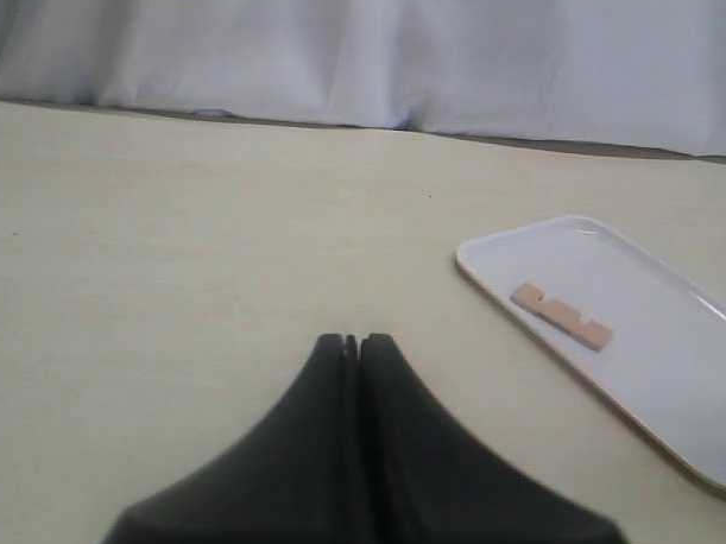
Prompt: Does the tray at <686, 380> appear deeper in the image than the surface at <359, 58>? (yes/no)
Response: no

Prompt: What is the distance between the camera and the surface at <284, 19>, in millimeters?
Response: 606

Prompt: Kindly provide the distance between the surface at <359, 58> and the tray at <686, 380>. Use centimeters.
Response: 44.3

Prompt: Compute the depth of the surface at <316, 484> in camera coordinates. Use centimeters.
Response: 6.6

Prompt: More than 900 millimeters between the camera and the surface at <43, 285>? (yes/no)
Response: no

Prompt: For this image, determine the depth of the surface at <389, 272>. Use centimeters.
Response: 46.2

